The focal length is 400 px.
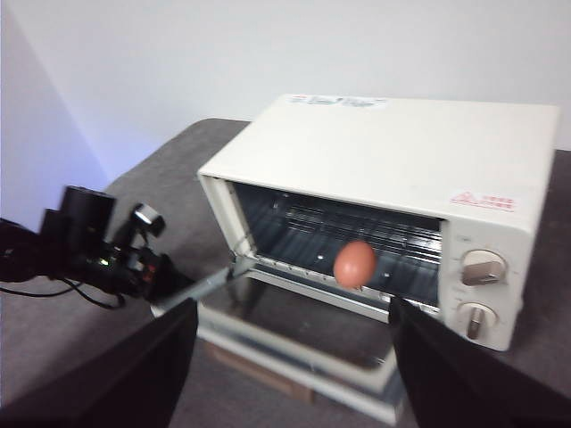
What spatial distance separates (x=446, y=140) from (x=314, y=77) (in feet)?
1.520

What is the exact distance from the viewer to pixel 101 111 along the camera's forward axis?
1273mm

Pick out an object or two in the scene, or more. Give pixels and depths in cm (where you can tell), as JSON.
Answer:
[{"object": "toaster oven", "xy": [419, 151], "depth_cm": 42.5}, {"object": "wire rack", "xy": [357, 234]}]

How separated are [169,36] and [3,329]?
0.693m

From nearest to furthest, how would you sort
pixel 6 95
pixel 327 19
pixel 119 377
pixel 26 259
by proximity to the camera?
pixel 119 377 < pixel 26 259 < pixel 327 19 < pixel 6 95

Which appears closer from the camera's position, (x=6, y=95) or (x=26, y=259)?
(x=26, y=259)

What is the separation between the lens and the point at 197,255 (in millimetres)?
671

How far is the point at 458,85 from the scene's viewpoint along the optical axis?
703 mm

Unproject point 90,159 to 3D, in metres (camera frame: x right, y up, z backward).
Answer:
(-0.729, 0.193, -1.459)

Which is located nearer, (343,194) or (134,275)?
(343,194)

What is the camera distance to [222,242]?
68.5 cm

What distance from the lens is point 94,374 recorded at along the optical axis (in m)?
0.079

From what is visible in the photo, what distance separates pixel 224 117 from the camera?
103.2 centimetres

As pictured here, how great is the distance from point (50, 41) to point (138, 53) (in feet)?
1.141

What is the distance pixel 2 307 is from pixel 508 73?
0.915 meters

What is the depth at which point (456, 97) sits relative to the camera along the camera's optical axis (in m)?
0.718

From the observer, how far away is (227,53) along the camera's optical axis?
2.933 ft

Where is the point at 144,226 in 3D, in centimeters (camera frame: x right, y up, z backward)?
(-18.8, -1.8, -51.3)
